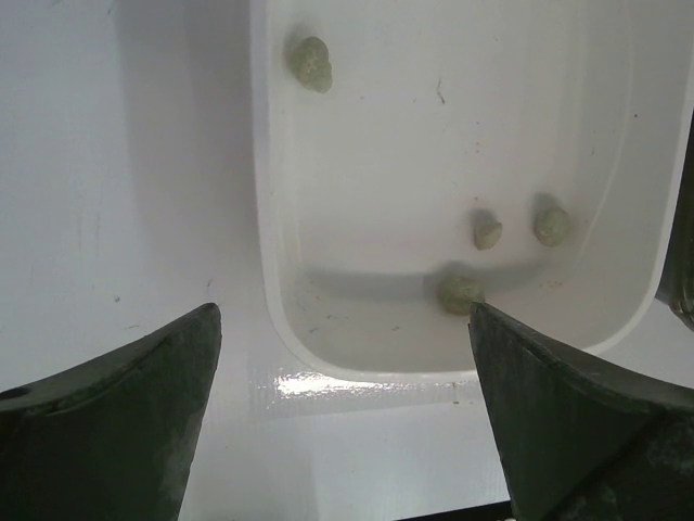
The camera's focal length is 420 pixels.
Question: Estimate the camera's range to the surface at (615, 191). I need it in m. Return JSON.
Answer: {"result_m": 0.319}

Question: Estimate the camera's range to the surface at (85, 29). I need it in m. Return JSON.
Answer: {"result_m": 0.253}

Question: Estimate the camera's range to the surface at (195, 123). I need it in m. Return JSON.
Answer: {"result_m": 0.276}

Question: Estimate the camera's range to the surface at (450, 445). I need it in m. Return JSON.
Answer: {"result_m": 0.374}

Question: Estimate the camera's range to the surface at (196, 45). I need it in m. Return JSON.
Answer: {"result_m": 0.268}

